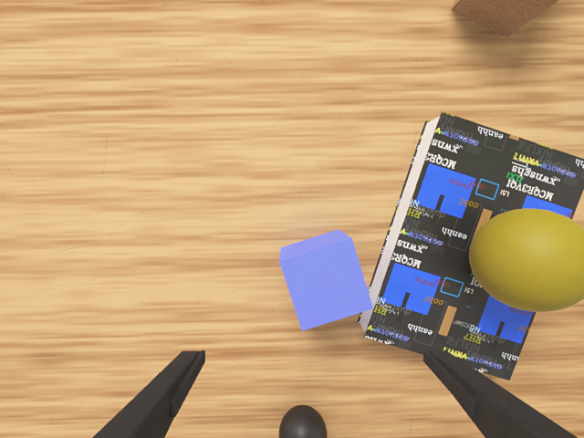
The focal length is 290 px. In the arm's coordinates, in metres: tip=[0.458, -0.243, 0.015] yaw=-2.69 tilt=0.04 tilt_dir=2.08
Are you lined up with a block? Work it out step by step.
Block: at (324, 279)
Going straight down, the gripper lands at: (302, 282)
Gap right in the picture ≈ 0.016 m
Gap up in the picture ≈ 0.002 m
Picture right, in the arm's axes = (cos(yaw), sin(yaw)) = (cos(-2.69), sin(-2.69)) = (-0.900, -0.436)
Picture up, in the arm's axes = (-sin(yaw), cos(yaw)) = (0.436, -0.900)
Move = gap right × picture right + gap up × picture up = 0.016 × (-0.900, -0.436) + 0.002 × (0.436, -0.900) = (-0.014, -0.009) m
New position = tip + move = (0.458, -0.243) + (-0.014, -0.009) = (0.444, -0.252) m
Length of the move = √((-0.014)² + (-0.009)²) = 0.017 m
Lined up (within 0.02 m)? 0.017 < 0.02, so yes
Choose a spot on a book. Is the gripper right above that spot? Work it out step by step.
Book: at (441, 231)
Going straight down, the gripper lands at: (302, 282)
Gap right in the picture ≈ 0.108 m
Gap up in the picture ≈ 0.032 m
Picture right, in the arm's axes = (cos(yaw), sin(yaw)) = (cos(-2.69), sin(-2.69)) = (-0.900, -0.436)
Picture up, in the arm's axes = (-sin(yaw), cos(yaw)) = (0.436, -0.900)
Move = gap right × picture right + gap up × picture up = 0.108 × (-0.900, -0.436) + 0.032 × (0.436, -0.900) = (-0.083, -0.076) m
New position = tip + move = (0.458, -0.243) + (-0.083, -0.076) = (0.375, -0.319) m
Length of the move = √((-0.083)² + (-0.076)²) = 0.113 m
Lined up (within 0.02 m)? 0.113 ≥ 0.02, so no
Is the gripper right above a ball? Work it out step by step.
Ball: at (302, 423)
Going straight down, the gripper lands at: (302, 282)
Gap right in the picture ≈ 0.002 m
Gap up in the picture ≈ -0.120 m
Picture right, in the arm's axes = (cos(yaw), sin(yaw)) = (cos(-2.69), sin(-2.69)) = (-0.900, -0.436)
Picture up, in the arm's axes = (-sin(yaw), cos(yaw)) = (0.436, -0.900)
Move = gap right × picture right + gap up × picture up = 0.002 × (-0.900, -0.436) + (-0.120) × (0.436, -0.900) = (-0.054, 0.107) m
New position = tip + move = (0.458, -0.243) + (-0.054, 0.107) = (0.404, -0.136) m
Length of the move = √((-0.054)² + 0.107²) = 0.120 m
Lined up (within 0.02 m)? 0.120 ≥ 0.02, so no
